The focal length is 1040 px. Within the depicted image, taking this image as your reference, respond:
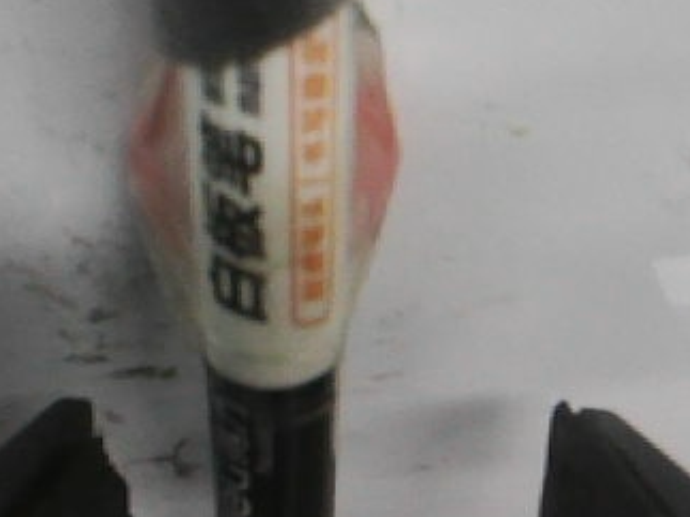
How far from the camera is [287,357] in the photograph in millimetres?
106

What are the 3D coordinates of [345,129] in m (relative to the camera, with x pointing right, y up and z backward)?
(0.000, 0.012, -0.096)

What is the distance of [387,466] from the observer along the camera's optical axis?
0.15 meters

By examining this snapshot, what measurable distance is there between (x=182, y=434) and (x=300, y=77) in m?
0.07

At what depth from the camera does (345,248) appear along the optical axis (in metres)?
0.10

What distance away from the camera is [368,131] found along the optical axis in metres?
0.10

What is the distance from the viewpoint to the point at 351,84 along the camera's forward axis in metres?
0.10

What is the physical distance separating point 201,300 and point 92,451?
21 mm

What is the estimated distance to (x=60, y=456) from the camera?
10.4 centimetres

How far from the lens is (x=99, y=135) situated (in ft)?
0.40

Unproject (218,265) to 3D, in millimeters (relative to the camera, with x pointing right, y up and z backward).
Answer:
(-12, -1, -101)

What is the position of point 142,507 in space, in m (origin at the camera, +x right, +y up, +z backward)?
(-0.030, -0.037, -0.157)

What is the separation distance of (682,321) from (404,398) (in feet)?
0.13

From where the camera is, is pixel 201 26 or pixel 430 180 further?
pixel 430 180

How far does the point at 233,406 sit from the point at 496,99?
0.05 metres

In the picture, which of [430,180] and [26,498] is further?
[430,180]

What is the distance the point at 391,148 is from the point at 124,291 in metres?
0.04

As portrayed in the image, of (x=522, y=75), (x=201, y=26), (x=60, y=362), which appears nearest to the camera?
(x=201, y=26)

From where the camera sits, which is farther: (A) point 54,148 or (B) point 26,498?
(A) point 54,148

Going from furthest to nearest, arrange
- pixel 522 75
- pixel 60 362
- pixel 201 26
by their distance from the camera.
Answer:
pixel 60 362, pixel 522 75, pixel 201 26

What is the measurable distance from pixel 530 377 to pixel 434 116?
43 mm

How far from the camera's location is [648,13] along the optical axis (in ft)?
0.38

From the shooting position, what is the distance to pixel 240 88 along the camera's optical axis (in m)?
0.09
